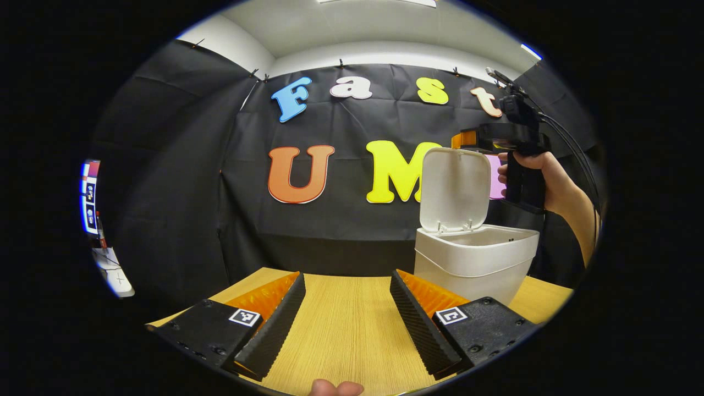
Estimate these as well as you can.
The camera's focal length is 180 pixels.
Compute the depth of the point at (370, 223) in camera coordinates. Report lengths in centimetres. 66.1 centimetres
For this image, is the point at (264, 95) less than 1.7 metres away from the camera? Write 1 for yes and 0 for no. 1
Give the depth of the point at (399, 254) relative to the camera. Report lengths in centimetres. 64.3 centimetres
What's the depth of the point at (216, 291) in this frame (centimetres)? 52.2 centimetres
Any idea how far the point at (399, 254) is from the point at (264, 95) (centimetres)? 114.6 centimetres
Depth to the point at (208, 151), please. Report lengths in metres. 0.545 metres
